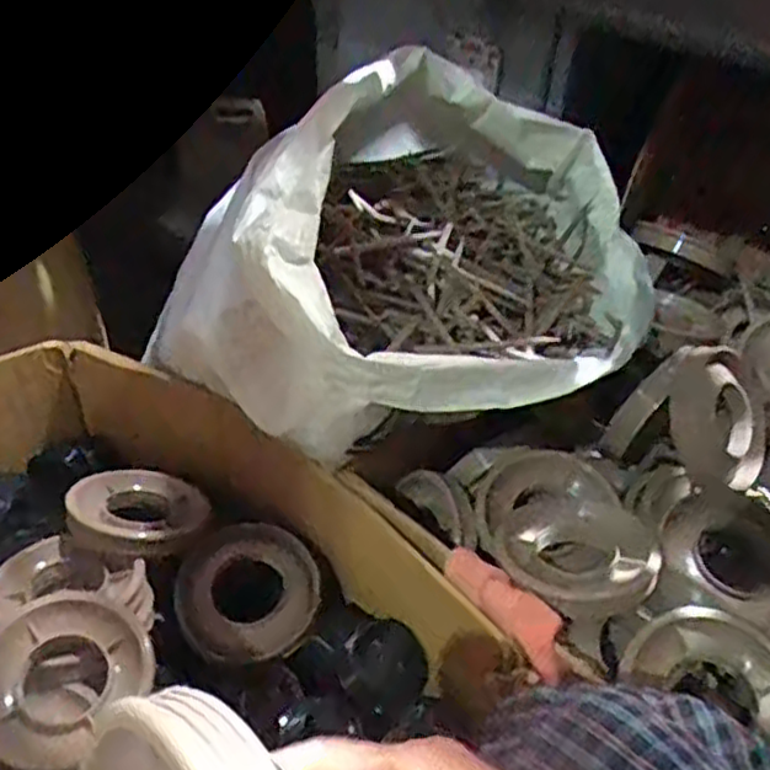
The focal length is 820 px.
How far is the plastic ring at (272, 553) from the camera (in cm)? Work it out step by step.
Endpoints: (174, 594), (320, 594)
True size ≈ 13.2 cm
Apparent size = 320 − 174 = 146 px
Distance from the camera = focal length × true size / apparent size = 820 × 13.2 / 146 = 74.1 cm
